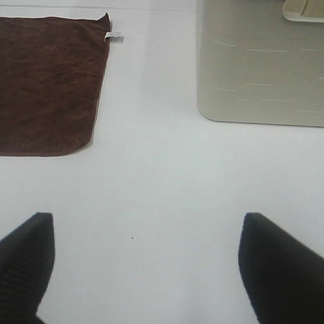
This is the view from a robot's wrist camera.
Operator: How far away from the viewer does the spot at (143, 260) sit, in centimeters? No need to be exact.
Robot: Roughly 34 cm from the viewpoint.
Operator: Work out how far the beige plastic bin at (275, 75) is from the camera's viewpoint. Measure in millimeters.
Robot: Estimated at 357 mm.
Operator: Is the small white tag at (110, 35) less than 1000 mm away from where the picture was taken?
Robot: yes
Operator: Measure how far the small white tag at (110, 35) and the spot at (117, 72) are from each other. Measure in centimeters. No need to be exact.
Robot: Around 7 cm.
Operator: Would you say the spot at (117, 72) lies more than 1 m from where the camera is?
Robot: no
